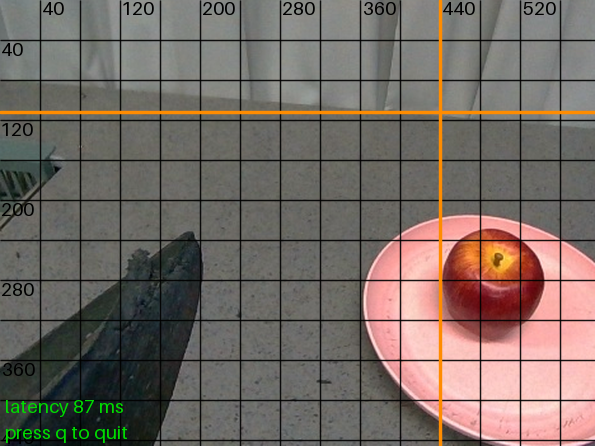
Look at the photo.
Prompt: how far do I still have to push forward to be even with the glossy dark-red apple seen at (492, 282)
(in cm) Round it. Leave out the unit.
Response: 20

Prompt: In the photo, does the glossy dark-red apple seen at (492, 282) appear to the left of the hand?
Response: no

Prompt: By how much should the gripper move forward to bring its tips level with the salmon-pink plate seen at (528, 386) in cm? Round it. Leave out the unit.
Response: 16

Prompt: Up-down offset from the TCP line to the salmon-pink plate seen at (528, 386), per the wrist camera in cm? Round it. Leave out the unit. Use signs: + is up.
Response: -27

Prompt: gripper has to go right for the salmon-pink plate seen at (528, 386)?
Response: yes

